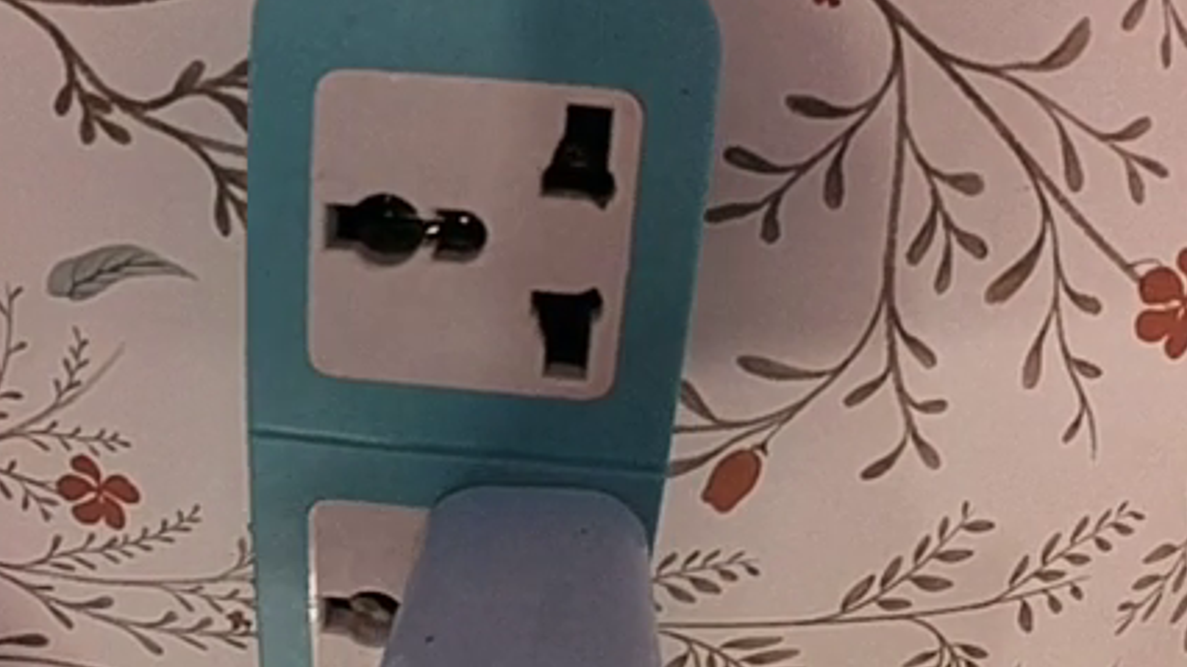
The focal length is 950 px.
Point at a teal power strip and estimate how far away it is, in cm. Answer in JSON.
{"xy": [426, 9], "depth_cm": 9.2}
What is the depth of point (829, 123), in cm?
12.3
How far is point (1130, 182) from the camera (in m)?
0.122
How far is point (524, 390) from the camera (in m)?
0.103
